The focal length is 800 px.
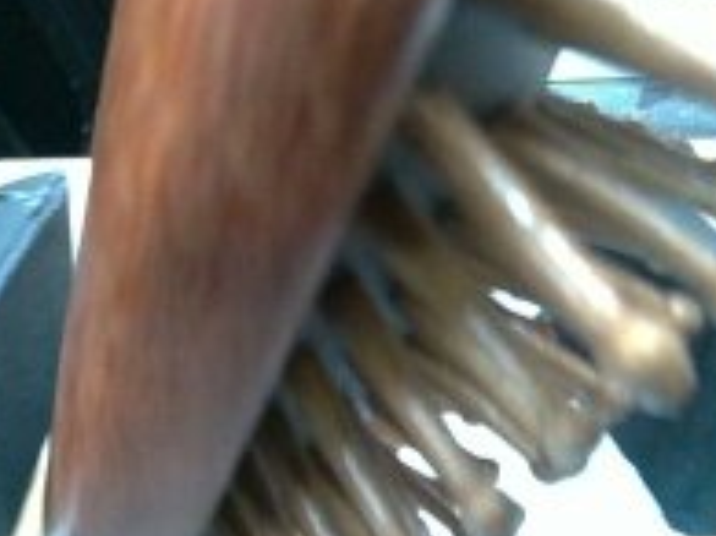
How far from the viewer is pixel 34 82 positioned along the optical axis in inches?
48.39

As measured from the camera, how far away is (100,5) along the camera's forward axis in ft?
3.905

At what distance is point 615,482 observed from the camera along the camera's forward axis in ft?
0.741

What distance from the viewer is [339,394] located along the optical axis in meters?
0.074

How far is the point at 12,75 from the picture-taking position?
3.995 ft
